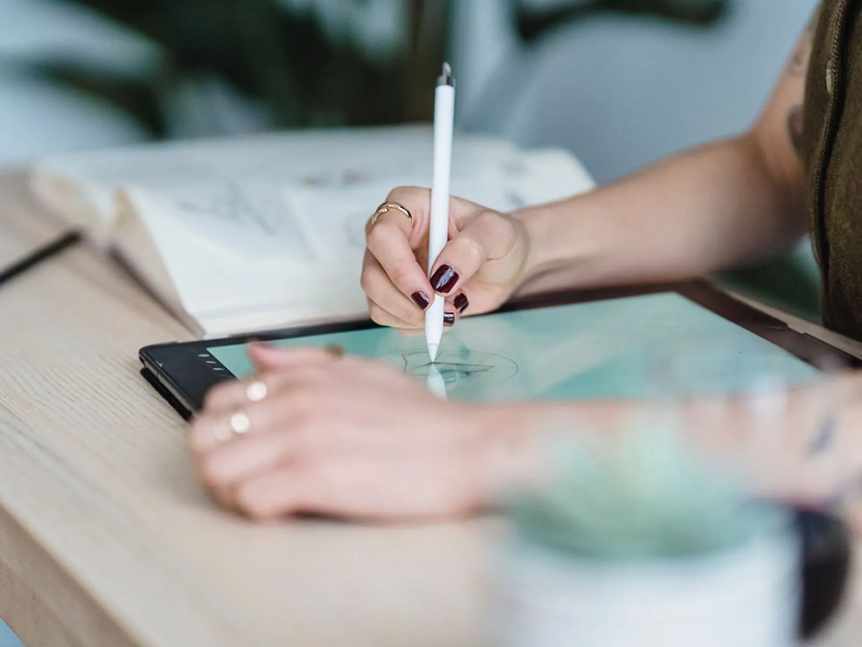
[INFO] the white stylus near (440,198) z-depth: 85 centimeters
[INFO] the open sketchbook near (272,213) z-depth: 104 centimeters
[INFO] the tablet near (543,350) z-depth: 84 centimeters
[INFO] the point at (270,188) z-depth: 107 centimeters
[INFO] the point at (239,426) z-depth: 67 centimeters
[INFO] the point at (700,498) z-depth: 50 centimeters
